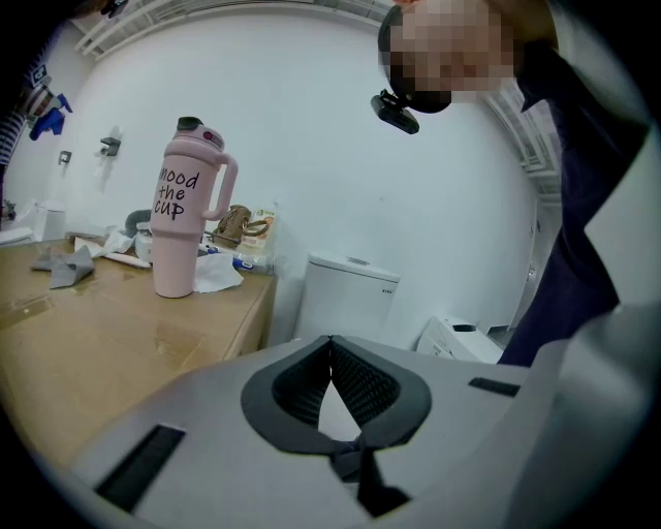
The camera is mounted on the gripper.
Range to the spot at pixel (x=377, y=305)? 57.3cm.
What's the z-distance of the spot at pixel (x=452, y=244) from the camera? 85.8cm.
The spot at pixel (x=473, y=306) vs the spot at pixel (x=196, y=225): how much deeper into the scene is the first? 82.6cm.
